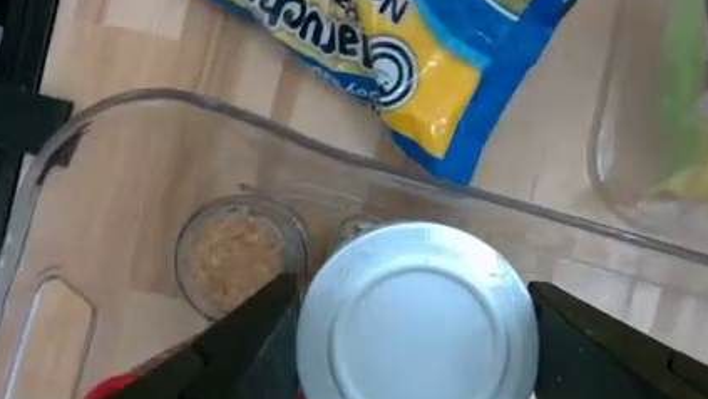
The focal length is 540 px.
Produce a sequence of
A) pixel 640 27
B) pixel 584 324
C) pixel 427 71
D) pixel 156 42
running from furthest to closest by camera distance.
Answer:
pixel 156 42, pixel 640 27, pixel 427 71, pixel 584 324

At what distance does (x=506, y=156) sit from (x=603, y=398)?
14.1 centimetres

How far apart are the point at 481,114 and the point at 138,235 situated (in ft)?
0.465

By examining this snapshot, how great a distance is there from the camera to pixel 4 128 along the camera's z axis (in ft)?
0.718

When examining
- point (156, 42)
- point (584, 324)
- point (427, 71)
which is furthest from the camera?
point (156, 42)

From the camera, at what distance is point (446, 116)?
0.177m

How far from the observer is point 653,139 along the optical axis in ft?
0.656

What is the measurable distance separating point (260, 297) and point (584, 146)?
0.154m

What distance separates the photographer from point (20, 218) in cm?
22.5

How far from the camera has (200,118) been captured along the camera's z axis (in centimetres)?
21.8

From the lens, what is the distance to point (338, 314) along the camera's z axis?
0.310 ft

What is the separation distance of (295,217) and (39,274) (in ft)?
0.360

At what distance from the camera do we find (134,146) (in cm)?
22.1

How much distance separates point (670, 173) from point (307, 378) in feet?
0.448

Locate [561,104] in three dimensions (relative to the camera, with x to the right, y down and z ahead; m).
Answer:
(0.079, -0.036, 0.204)

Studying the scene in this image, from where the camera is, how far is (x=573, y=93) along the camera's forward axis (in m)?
0.203

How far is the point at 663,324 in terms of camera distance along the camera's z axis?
7.81 inches

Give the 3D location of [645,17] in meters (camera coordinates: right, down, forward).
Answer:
(0.109, -0.068, 0.201)

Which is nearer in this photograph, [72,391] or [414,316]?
[414,316]

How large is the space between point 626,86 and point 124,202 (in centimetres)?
20.1

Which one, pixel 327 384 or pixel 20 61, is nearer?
pixel 327 384

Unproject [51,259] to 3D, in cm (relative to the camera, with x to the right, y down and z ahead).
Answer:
(-12.4, 2.4, 22.4)

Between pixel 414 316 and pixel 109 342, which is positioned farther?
pixel 109 342
